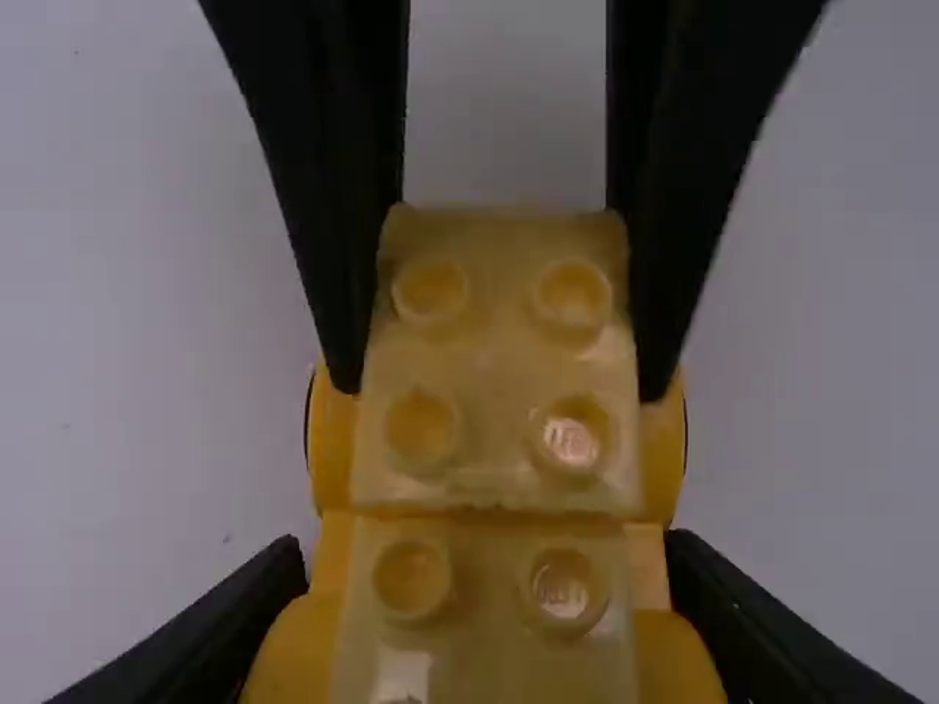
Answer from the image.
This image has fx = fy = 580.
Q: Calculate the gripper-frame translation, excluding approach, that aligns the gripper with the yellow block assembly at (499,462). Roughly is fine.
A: Right 0 cm, up 3 cm
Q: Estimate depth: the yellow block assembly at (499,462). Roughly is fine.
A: 7 cm
